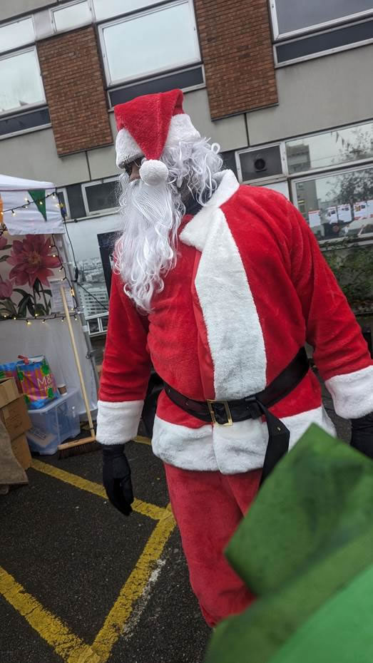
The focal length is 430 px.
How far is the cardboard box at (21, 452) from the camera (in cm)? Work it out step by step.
Endpoints: (17, 437), (26, 470)
Real span ≈ 31.8 cm
Span in pixels = √((26 − 17)² + (470 − 437)²) = 34 px
Depth = focal length × real span ÷ span in pixels = 430 × 31.8 ÷ 34 = 402.2 cm
